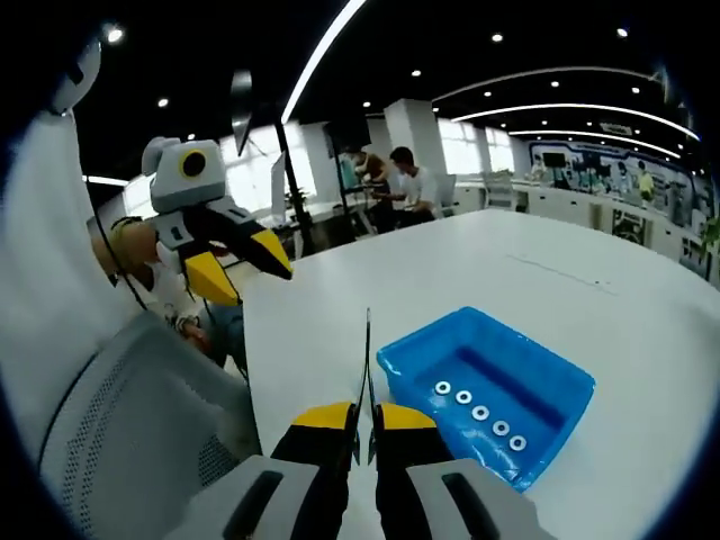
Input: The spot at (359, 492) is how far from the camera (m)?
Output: 0.132m
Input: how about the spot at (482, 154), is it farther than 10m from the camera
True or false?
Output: False
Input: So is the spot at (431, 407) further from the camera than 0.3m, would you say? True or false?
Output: False
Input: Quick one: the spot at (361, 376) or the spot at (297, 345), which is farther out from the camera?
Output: The spot at (297, 345)
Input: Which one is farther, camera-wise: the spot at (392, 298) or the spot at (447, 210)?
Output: The spot at (447, 210)
